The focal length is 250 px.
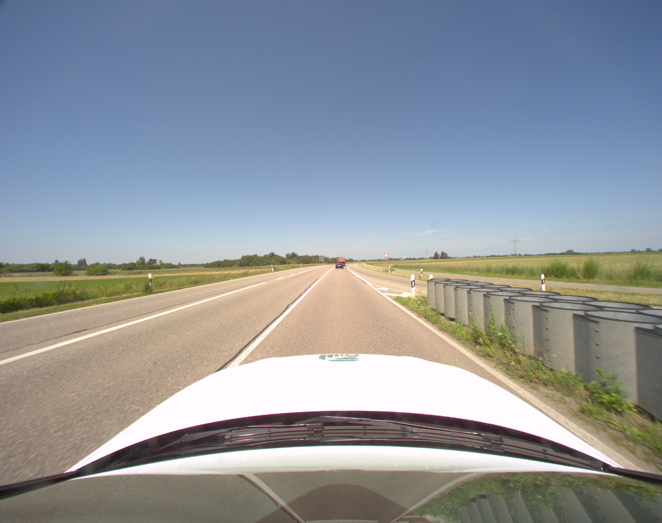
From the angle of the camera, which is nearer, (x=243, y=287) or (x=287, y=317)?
(x=287, y=317)

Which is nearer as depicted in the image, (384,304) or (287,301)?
(384,304)

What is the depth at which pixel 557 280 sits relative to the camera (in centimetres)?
1684

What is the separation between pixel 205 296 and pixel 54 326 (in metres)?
5.22

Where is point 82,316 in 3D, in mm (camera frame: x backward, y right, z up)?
(-7587, -7745, -1718)

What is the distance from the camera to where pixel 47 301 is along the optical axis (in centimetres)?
1194

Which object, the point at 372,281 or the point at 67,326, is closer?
the point at 67,326

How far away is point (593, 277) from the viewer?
1586cm

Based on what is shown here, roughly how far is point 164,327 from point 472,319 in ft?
22.8

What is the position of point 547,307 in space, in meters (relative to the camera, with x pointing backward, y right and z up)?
(-3.25, 2.78, -0.61)

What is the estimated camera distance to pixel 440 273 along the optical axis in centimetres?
2890

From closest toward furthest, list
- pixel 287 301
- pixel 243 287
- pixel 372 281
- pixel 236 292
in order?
pixel 287 301, pixel 236 292, pixel 243 287, pixel 372 281

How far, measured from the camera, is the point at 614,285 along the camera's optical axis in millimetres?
13782

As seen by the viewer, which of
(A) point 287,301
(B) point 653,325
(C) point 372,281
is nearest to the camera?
(B) point 653,325

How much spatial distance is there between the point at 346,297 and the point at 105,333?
24.4 ft

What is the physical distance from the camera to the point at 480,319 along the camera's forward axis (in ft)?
15.3

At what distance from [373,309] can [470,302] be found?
3.22m

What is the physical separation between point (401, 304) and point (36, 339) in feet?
30.7

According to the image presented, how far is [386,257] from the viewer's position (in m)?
40.1

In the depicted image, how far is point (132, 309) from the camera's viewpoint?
8511 millimetres

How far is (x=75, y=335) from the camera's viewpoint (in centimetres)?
541

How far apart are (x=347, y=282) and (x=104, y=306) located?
1277cm

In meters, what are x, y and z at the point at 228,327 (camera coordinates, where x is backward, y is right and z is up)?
(-5.86, -2.54, -1.58)
